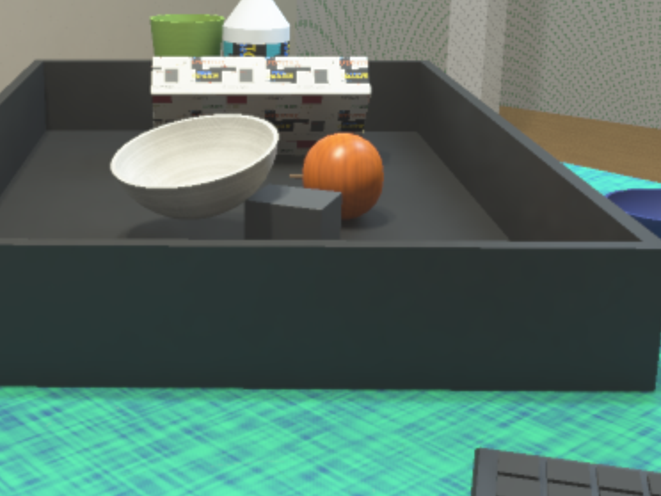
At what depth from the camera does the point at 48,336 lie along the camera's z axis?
52.4cm

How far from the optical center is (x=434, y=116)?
40.72 inches

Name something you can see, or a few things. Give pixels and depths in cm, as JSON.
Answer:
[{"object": "block", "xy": [292, 214], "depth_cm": 71.2}, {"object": "box", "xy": [267, 93], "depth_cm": 92.7}]

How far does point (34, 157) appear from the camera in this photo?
96.9 centimetres

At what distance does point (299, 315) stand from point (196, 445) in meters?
0.086

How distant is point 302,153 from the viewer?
3.303 feet

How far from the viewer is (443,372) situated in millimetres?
551

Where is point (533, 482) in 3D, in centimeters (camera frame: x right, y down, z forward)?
(7.8, 9.1, 44.1)

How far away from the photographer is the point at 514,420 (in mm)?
528

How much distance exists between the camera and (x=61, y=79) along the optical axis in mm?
1063

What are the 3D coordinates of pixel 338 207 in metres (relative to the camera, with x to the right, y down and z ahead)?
(0.005, -0.028, 0.742)

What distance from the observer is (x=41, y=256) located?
1.675 feet
